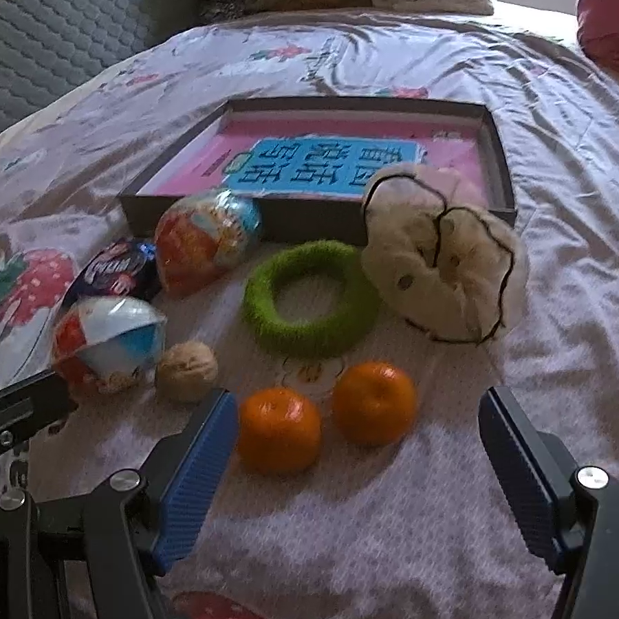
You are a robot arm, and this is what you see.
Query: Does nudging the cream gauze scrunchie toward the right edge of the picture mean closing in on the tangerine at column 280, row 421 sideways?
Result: no
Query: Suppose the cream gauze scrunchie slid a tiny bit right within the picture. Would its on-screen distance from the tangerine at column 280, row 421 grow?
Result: yes
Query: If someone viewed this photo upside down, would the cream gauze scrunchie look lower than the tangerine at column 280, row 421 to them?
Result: yes
